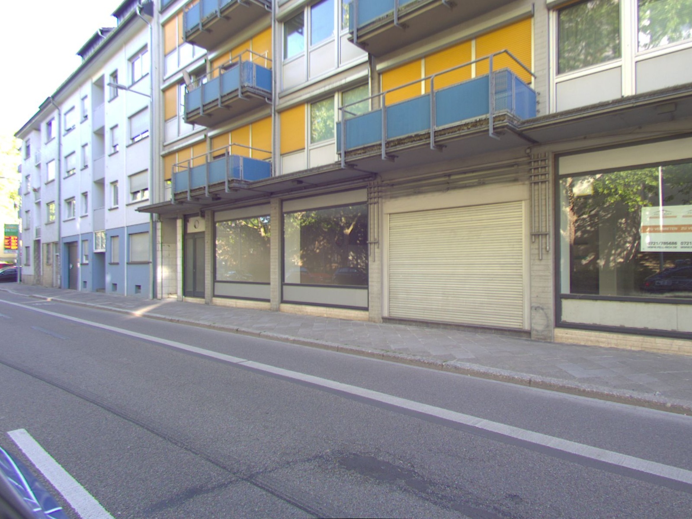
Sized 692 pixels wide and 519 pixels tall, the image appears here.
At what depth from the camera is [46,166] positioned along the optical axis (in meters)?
32.3

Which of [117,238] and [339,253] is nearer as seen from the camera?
[339,253]

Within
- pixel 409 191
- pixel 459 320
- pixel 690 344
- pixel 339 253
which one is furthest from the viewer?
pixel 339 253

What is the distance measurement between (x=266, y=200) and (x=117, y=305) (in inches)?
343

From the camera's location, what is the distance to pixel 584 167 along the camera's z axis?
7.37 meters

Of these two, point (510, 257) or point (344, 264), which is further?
point (344, 264)

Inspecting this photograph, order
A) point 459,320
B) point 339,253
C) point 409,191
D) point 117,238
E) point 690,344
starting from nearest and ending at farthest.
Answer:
point 690,344, point 459,320, point 409,191, point 339,253, point 117,238

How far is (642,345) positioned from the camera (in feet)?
22.2

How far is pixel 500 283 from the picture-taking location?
8438mm

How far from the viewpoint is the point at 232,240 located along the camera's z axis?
16.5m

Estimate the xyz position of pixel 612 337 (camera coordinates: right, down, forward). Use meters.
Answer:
(4.46, 1.27, 7.07)

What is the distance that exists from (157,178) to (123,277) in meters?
5.81

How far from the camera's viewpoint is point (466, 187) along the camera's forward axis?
352 inches

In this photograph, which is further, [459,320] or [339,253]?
[339,253]

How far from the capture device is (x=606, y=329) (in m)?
7.15

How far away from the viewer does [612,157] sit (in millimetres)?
7091

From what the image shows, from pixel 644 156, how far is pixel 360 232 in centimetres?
1562

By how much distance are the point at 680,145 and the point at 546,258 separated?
2.59 meters

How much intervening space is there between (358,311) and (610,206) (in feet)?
24.3

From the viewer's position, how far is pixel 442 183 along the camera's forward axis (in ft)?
30.5

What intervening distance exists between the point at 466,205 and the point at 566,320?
9.54 ft

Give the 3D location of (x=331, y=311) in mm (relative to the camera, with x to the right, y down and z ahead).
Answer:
(-375, 1360, 11612)

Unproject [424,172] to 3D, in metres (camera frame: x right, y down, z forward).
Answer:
(1.75, -1.89, 9.56)
